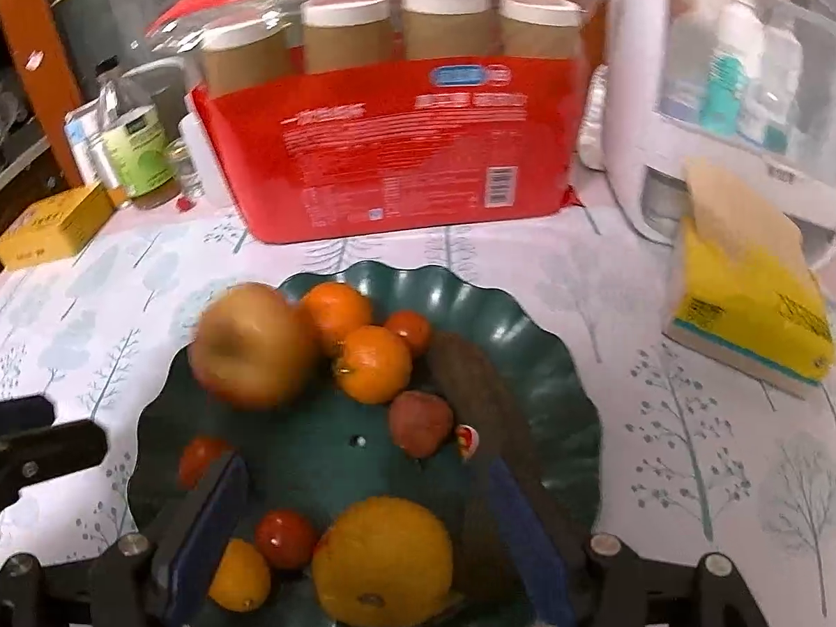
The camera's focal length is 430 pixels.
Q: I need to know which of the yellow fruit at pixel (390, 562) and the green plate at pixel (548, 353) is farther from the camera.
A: The green plate.
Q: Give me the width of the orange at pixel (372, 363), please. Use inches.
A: 1.5 in.
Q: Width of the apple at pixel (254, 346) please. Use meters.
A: 0.068 m.
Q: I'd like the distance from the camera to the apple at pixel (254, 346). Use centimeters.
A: 20.3 cm.
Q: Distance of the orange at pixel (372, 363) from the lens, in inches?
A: 8.2 in.
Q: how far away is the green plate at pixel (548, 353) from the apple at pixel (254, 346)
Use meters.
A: 0.153 m.
